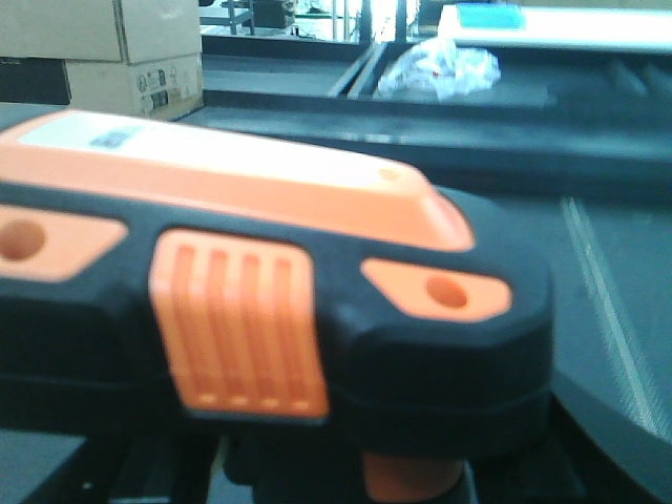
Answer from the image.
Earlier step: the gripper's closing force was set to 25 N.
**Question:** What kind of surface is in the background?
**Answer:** A dark, flat surface

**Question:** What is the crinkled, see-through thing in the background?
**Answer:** It looks like a crumpled clear plastic bag or wrap.

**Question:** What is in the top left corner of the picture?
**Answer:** There are cardboard boxes stacked there.

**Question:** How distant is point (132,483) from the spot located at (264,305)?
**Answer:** 48mm.

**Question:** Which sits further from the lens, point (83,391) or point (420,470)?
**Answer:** Point (420,470).

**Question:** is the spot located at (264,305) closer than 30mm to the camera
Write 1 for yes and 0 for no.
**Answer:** 0

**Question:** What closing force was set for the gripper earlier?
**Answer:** 25 N

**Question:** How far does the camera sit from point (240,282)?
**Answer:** 63mm.

